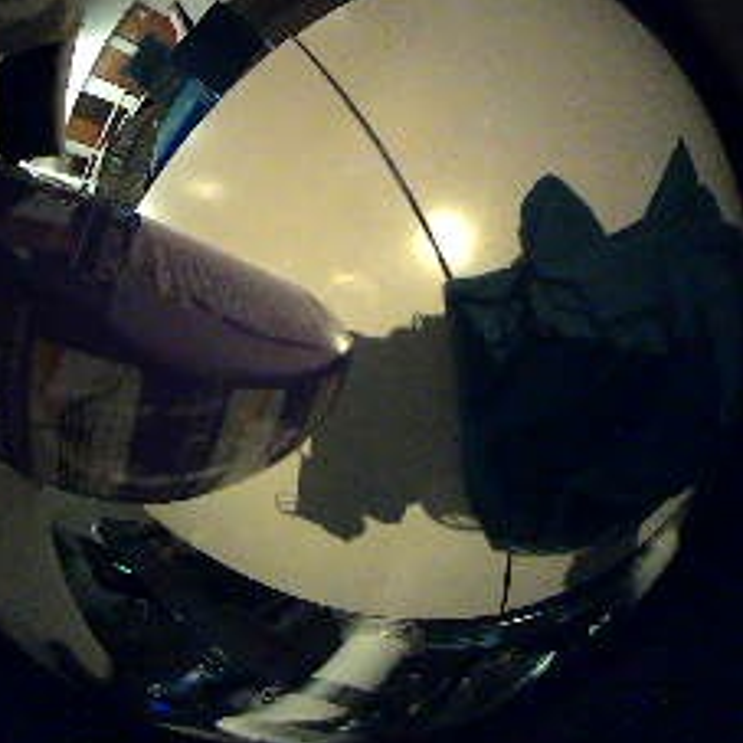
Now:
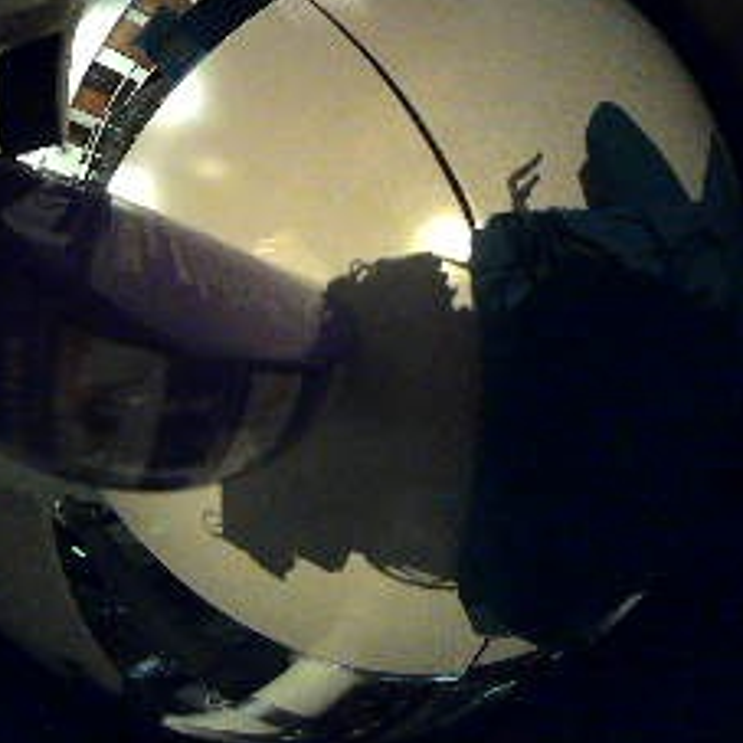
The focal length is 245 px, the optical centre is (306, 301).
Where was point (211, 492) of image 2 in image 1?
[281, 472]
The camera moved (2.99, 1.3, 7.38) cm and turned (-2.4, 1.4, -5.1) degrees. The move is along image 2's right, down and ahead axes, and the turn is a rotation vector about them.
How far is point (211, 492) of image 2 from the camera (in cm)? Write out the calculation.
Same point in image 1: (281, 472)
Lens distortion: too large to triangulate
Estimated depth ≈ 16.0 cm
